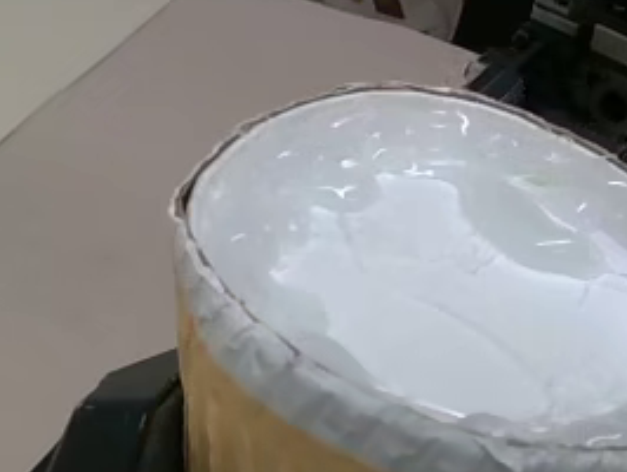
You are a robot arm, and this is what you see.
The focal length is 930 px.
Of the spot at column 590, row 201 and the spot at column 328, row 466, the lower depth value goes to the spot at column 328, row 466.
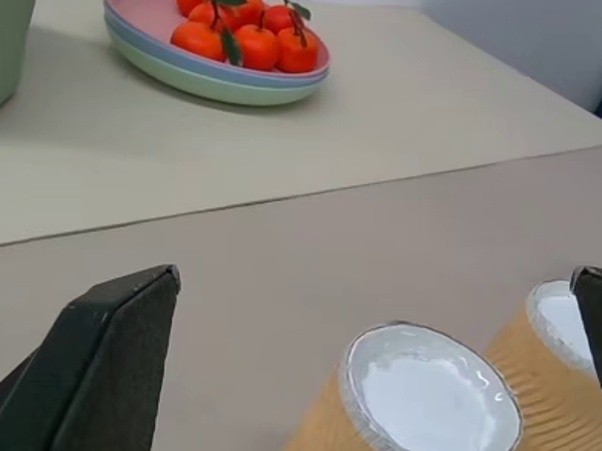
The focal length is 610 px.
Of the spot at column 426, row 352 and the spot at column 524, row 352, the lower depth value goes to the spot at column 426, row 352.
